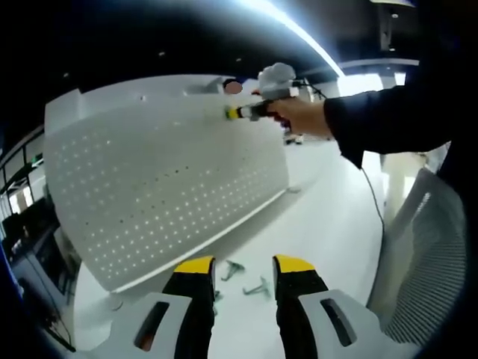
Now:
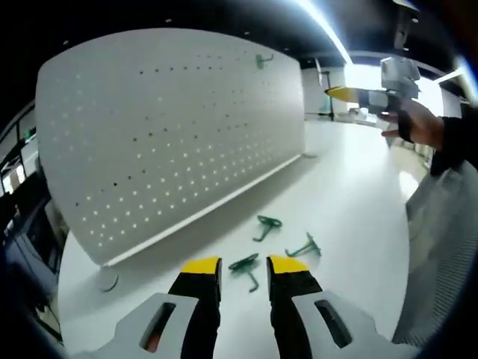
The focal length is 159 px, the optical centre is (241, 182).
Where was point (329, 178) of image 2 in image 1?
[305, 216]
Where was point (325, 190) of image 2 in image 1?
[296, 230]
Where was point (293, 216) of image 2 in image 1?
[258, 259]
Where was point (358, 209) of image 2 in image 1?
[324, 249]
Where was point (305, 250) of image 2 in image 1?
[258, 290]
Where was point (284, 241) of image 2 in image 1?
[245, 281]
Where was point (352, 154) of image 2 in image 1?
[337, 182]
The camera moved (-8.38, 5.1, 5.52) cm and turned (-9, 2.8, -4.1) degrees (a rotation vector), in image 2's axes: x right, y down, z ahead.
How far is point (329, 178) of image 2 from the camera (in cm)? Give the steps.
Same point in image 1: (305, 216)
Lens distortion: too large to triangulate
Depth ≈ 38.2 cm
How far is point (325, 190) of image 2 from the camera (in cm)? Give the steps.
Same point in image 1: (296, 230)
Lens distortion: too large to triangulate
Depth ≈ 33.3 cm
